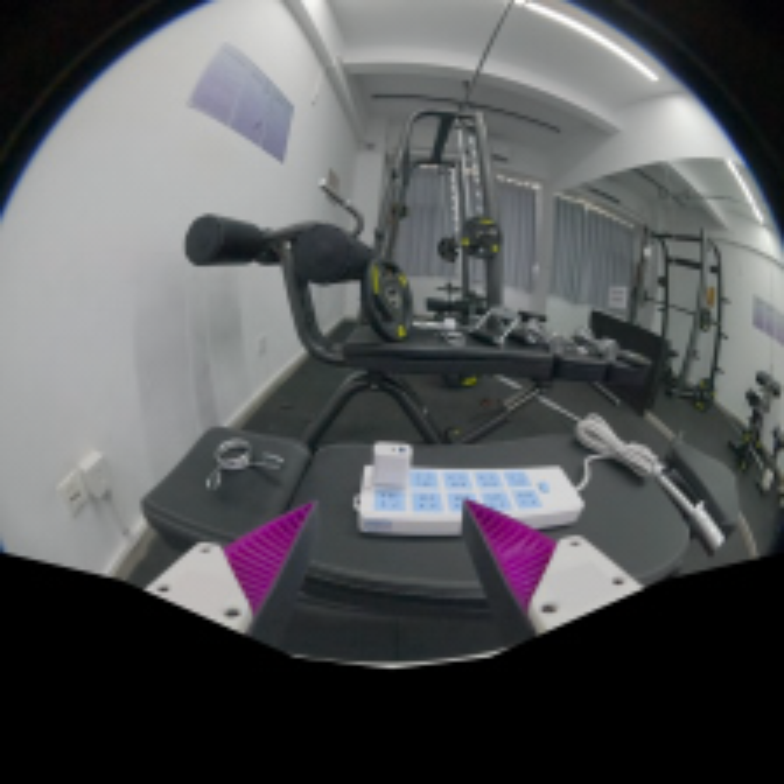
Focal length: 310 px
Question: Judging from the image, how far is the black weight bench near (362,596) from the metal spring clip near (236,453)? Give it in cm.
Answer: 30.2 cm

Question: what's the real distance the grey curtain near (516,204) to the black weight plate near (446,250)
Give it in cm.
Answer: 188.2 cm

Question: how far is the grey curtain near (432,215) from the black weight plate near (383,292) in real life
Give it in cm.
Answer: 389.8 cm

